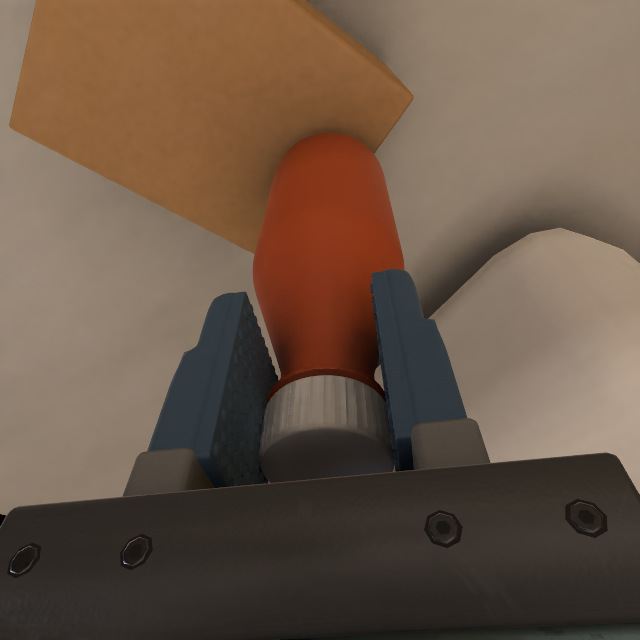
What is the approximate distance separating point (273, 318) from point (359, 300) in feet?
0.093

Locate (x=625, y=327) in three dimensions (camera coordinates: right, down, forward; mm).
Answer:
(168, 4, 241)

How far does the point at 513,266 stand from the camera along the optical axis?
312 millimetres

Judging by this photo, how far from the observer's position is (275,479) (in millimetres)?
113

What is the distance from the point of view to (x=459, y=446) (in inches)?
2.83

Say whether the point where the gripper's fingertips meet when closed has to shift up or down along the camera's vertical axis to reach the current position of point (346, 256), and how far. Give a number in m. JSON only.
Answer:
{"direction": "up", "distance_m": 0.024}

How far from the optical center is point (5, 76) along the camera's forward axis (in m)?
0.276

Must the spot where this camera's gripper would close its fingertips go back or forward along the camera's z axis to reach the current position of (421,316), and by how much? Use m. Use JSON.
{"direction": "back", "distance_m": 0.031}

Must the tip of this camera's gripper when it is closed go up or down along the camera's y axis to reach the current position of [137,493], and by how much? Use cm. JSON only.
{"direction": "down", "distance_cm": 2.7}

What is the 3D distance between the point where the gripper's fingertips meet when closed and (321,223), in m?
0.040

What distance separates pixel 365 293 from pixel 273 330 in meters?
0.032

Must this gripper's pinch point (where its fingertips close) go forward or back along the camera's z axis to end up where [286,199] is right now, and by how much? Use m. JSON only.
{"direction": "forward", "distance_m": 0.038}

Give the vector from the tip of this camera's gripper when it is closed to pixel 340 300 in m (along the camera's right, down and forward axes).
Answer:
(0.006, -0.009, 0.001)

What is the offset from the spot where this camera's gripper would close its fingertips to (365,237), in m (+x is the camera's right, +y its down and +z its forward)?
(0.016, -0.031, 0.018)

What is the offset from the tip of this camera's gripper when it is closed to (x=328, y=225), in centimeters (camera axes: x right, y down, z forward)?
(0.3, -3.5, 1.7)

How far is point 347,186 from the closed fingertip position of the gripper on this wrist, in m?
0.067

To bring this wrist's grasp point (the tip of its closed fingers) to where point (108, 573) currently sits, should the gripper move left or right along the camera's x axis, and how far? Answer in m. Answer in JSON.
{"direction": "left", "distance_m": 0.029}

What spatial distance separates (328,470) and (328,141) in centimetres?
15.5

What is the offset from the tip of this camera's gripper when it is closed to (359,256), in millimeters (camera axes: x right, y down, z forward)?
(13, -24, 12)

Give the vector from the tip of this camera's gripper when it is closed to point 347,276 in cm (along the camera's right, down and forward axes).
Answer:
(0.9, -1.7, 0.6)
